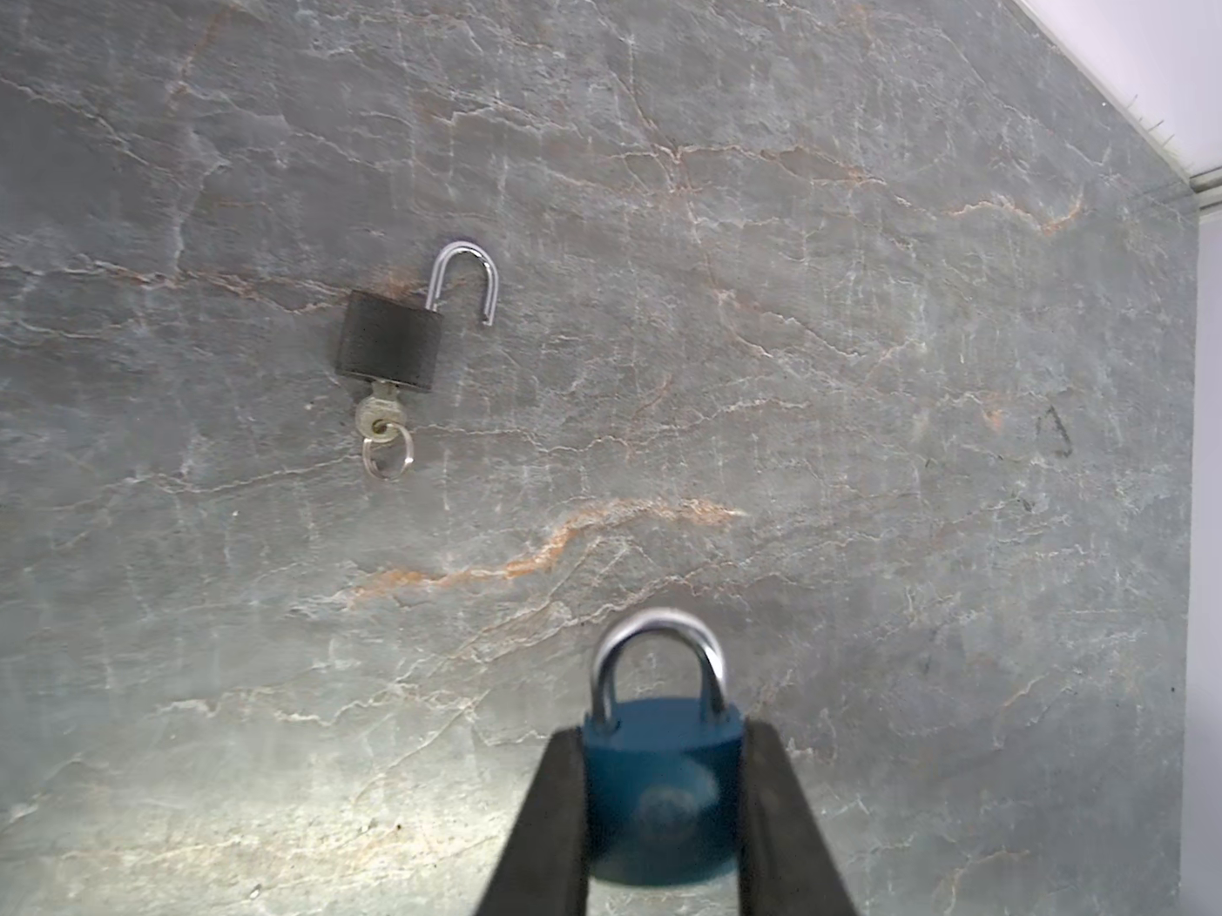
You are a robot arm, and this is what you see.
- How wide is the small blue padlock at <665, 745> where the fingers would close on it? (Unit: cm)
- For the small blue padlock at <665, 745>, the width is 2.3 cm.
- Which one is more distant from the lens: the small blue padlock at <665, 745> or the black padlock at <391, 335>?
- Comparing the small blue padlock at <665, 745> with the black padlock at <391, 335>, the object at greater depth is the black padlock.
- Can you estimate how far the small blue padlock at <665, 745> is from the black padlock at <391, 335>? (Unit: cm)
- The vector from the black padlock at <391, 335> to the small blue padlock at <665, 745> has a length of 17.4 cm.
